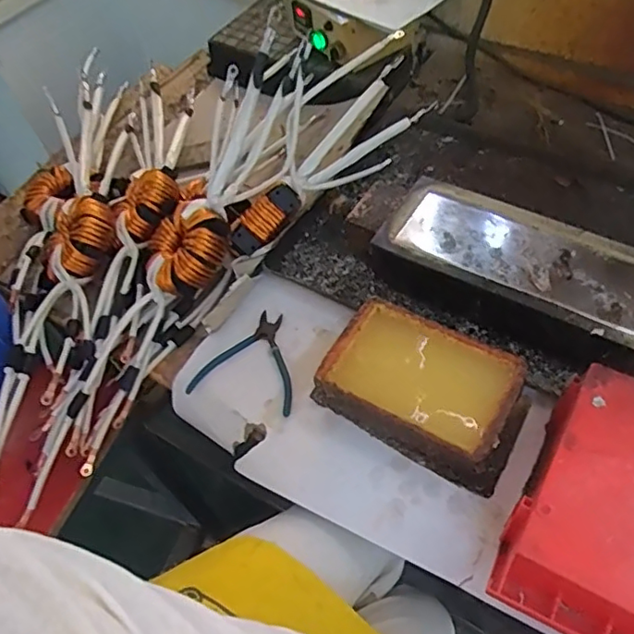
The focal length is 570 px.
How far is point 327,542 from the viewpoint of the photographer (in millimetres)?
635

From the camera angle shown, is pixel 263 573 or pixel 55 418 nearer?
pixel 263 573

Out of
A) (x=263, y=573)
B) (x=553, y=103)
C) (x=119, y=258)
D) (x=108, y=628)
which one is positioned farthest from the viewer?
(x=553, y=103)

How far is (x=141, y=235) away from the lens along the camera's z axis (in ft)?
2.693

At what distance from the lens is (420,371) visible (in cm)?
62.6

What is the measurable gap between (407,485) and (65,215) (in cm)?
58.7

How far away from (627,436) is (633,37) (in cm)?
73.1

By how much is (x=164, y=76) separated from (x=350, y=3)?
0.359 m

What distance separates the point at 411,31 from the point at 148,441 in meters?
1.036

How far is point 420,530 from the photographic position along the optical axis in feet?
1.880

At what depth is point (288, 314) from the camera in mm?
757

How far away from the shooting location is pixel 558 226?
68.9cm

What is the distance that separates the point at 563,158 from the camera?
881 millimetres

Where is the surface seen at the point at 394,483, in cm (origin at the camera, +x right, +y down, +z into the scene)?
(8.4, 18.0, 60.9)

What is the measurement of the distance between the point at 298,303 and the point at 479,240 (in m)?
0.246

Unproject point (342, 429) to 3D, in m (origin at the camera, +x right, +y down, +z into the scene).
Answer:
(0.030, 0.130, 0.660)

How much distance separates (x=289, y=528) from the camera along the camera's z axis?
644 millimetres

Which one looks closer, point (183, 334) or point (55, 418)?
point (55, 418)

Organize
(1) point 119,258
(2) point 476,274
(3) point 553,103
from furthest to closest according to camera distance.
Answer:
(3) point 553,103 → (1) point 119,258 → (2) point 476,274

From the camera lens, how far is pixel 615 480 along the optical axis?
18.47 inches

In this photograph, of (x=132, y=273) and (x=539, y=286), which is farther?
(x=132, y=273)

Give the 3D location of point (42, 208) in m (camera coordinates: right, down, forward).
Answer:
(-0.402, -0.159, 0.895)

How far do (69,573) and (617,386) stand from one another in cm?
48.6
